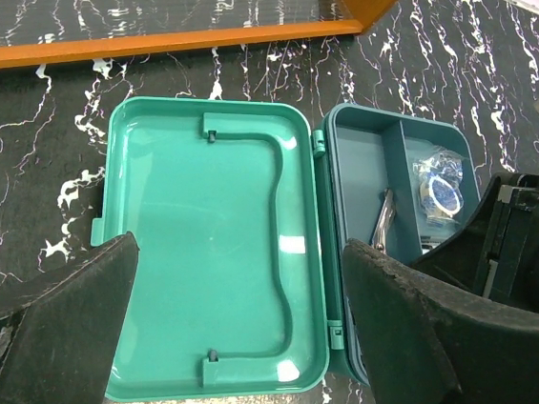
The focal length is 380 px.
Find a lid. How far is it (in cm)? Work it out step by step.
Position in the image: (209, 182)
Opposite edges: (198, 100), (216, 395)
Size in pixels = sqrt((216 - 198)^2 + (395 - 100)^2) = 296 px
True size: about 21.4 cm
Depth = focal length * true size / size in pixels = 380 * 21.4 / 296 = 27.5 cm
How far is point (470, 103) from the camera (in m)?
0.59
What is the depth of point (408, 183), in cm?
31.4
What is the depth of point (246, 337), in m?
0.27
